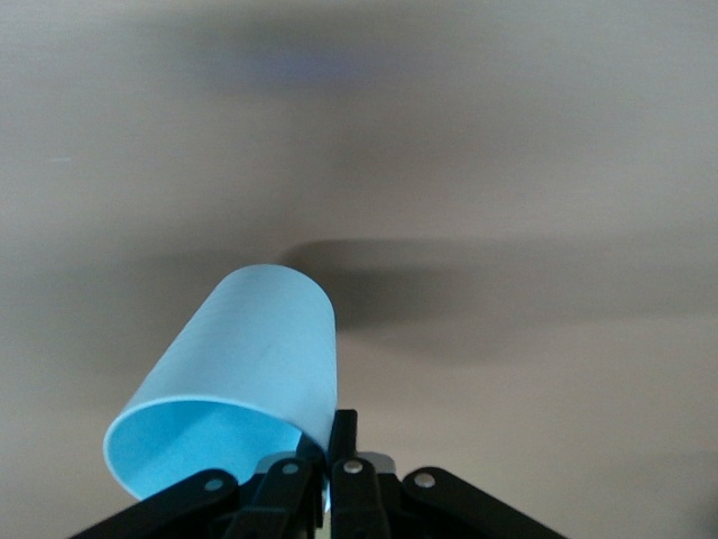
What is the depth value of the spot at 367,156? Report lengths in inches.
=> 7.1 in.
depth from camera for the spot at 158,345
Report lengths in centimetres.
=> 26.3 cm.
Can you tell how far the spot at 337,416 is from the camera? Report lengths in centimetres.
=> 15.1 cm.
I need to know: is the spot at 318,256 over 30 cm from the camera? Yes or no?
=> No.
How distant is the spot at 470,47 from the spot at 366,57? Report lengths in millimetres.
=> 38 mm.
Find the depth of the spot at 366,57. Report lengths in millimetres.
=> 159 mm.
